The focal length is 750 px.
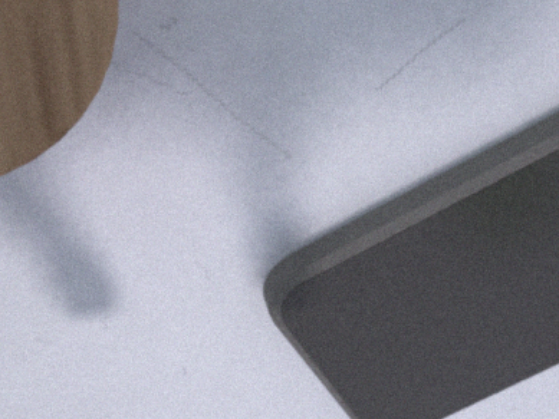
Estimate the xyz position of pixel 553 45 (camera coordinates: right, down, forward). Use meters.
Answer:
(0.048, -0.028, 0.135)

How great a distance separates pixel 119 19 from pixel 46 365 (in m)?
0.077

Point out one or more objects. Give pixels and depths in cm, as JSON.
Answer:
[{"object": "phone", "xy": [513, 254], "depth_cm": 15.5}]

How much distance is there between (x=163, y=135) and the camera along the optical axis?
0.412 ft

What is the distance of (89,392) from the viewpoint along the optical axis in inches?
6.36

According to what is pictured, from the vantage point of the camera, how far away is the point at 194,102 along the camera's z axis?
0.123m

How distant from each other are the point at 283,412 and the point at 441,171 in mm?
75

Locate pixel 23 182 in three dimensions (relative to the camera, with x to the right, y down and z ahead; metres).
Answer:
(-0.042, -0.004, 0.124)

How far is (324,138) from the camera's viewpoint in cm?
13.5

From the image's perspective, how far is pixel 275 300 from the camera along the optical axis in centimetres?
14.7

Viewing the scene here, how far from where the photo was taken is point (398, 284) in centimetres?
15.2

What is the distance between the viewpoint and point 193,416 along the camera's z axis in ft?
0.578

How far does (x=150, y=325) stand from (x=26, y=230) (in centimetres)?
3.5

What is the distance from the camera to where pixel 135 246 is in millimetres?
139

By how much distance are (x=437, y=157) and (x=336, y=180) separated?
0.020 meters
